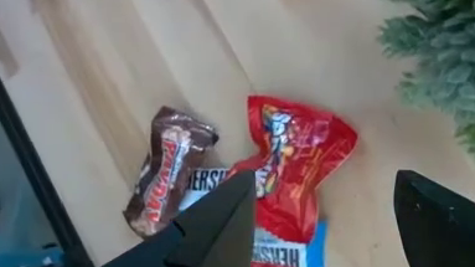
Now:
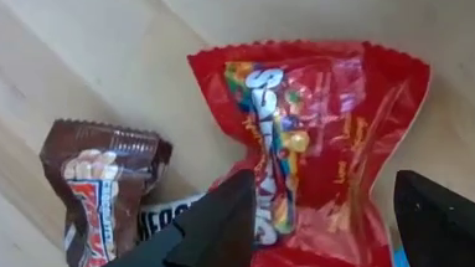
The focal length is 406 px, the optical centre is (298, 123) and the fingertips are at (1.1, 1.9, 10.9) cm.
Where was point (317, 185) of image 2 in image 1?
[291, 173]
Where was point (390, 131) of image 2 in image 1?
[333, 159]
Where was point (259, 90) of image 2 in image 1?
[277, 122]
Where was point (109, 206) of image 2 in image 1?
[181, 158]
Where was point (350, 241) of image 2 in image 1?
[297, 204]
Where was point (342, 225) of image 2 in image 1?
[297, 195]
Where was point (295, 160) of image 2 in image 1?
[284, 159]
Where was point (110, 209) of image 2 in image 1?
[181, 159]
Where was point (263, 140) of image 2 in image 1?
[271, 146]
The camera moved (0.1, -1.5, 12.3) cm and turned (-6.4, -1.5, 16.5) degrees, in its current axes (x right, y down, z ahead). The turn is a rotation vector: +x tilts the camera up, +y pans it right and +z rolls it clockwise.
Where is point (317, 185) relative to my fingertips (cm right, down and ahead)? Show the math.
Match in image 1: (291, 173)
Lens distortion: small
Without the rotation = (291, 173) rotated by (6.4, 1.5, -16.5) degrees = (309, 126)
Parallax in y = 126 - 185 = -59 px
Pixels from centre = 126 - 123 = 3 px
Depth = (focal length * move down - pixels from centre * move ahead) / parallax = (406 * (-1.5) - 3 * 12.3) / (-59) = (-609 - 36.9) / (-59) = -645.9 / (-59) = 10.9 cm
Right of the camera = (x - centre x) * depth / focal length = (317 - 298) * 10.9 / 406 = 0.5 cm
Down from the camera = (y - centre y) * depth / focal length = (185 - 123) * 10.9 / 406 = 1.7 cm
Offset = (right, down, depth) - fingertips = (0.5, 1.7, 10.9) - (1.1, 1.9, 10.9) = (-0.6, -0.2, 0.0) cm
If I closed now, would that point be between the fingertips? yes
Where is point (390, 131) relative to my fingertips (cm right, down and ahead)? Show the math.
Match in image 1: (333, 159)
Lens distortion: small
Without the rotation = (333, 159) rotated by (6.4, 1.5, -16.5) degrees = (346, 101)
Parallax in x = 346 - 390 = -44 px
Pixels from centre = 346 - 298 = 48 px
Depth = (focal length * move right - pixels from centre * move ahead) / parallax = (406 * 0.1 - 48 * 12.3) / (-44) = (40.6 - 590.4) / (-44) = -549.8 / (-44) = 12.5 cm
Right of the camera = (x - centre x) * depth / focal length = (390 - 298) * 12.5 / 406 = 2.8 cm
Down from the camera = (y - centre y) * depth / focal length = (131 - 123) * 12.5 / 406 = 0.2 cm
Offset = (right, down, depth) - fingertips = (2.8, 0.2, 12.5) - (1.1, 1.9, 10.9) = (1.7, -1.7, 1.6) cm
If I closed now, would that point be between the fingertips? no
